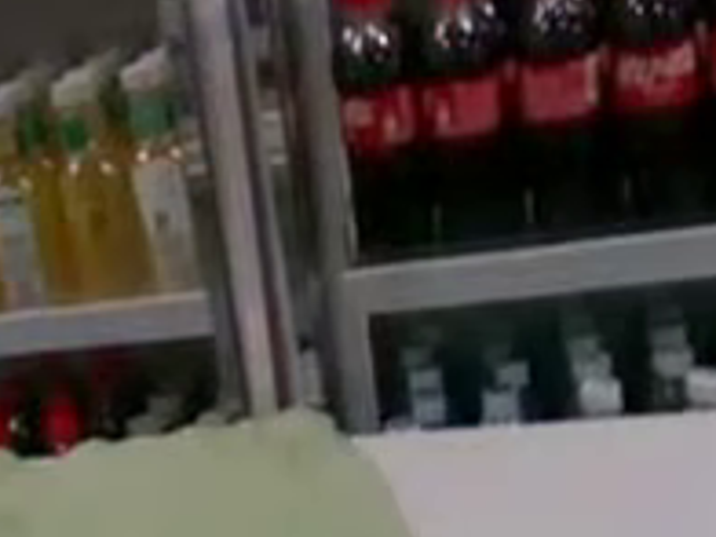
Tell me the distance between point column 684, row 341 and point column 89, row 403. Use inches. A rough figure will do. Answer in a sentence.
From point column 684, row 341 to point column 89, row 403 it is 22 inches.
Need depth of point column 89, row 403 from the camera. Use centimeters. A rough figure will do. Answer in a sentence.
The camera sees point column 89, row 403 at a depth of 117 centimeters.
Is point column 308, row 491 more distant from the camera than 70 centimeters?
no
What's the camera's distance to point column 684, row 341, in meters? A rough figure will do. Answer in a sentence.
Measured from the camera, point column 684, row 341 is 1.15 meters away.
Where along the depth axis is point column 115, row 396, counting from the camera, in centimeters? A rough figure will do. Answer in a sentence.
The estimated depth of point column 115, row 396 from the camera is 121 centimeters.
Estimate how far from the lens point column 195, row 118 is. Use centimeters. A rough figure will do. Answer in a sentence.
From the lens, point column 195, row 118 is about 92 centimeters away.
